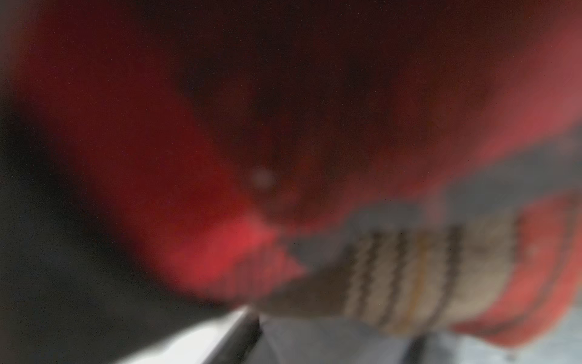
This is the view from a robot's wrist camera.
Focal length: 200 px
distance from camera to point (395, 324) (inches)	2.3
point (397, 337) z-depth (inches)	2.5
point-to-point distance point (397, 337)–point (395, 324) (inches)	0.4
